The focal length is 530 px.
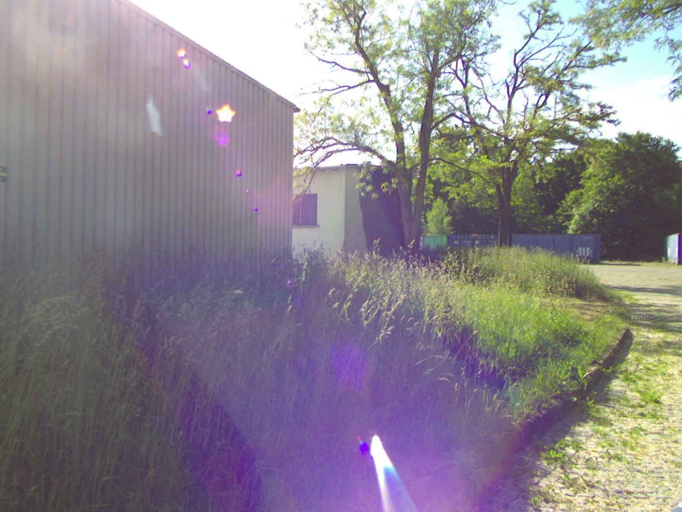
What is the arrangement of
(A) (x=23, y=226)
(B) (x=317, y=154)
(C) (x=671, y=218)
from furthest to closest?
(C) (x=671, y=218) → (B) (x=317, y=154) → (A) (x=23, y=226)

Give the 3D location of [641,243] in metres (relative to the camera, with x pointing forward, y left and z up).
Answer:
(62.76, -32.42, 1.36)

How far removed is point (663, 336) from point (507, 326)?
540 centimetres

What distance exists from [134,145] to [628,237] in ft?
237

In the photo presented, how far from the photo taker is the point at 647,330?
11.2 metres

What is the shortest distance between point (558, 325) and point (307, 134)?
1204 cm

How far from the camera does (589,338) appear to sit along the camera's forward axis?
8.38 m

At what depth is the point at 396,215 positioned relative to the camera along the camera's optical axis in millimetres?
27027

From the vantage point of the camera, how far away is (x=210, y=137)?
30.2ft

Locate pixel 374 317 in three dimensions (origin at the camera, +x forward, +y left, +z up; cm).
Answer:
(632, -36, -69)

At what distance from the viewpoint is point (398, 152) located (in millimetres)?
21480

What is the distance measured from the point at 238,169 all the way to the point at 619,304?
11172 mm

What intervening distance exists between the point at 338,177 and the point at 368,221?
2.86 metres

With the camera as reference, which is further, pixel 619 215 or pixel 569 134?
pixel 619 215

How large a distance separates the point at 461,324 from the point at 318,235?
16635mm

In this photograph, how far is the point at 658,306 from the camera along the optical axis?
15686 mm

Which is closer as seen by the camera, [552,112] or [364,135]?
[364,135]

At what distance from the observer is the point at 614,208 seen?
61.6 m

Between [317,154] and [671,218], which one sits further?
[671,218]

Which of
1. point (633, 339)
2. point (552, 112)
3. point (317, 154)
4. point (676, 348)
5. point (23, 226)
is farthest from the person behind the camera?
point (552, 112)

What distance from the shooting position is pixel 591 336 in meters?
8.72

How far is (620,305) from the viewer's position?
48.3ft

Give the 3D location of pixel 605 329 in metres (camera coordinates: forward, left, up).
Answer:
(9.30, -4.25, -1.14)
